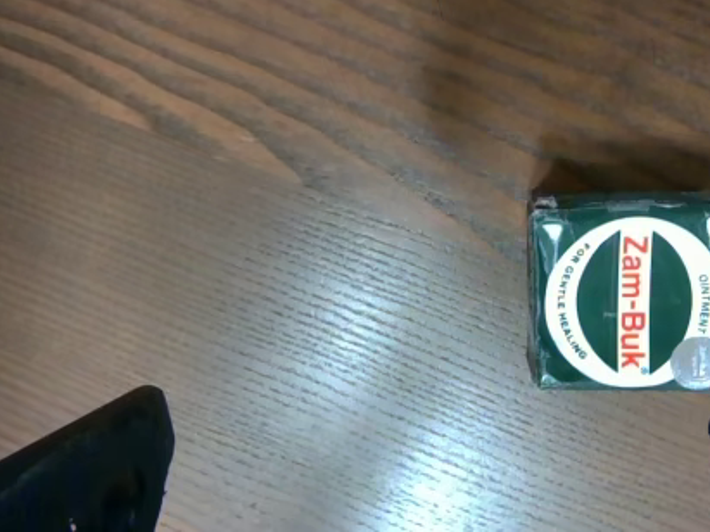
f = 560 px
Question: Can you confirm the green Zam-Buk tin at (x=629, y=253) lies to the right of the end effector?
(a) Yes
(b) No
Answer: (a)

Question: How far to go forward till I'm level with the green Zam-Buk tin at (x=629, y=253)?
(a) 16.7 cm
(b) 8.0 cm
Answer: (b)

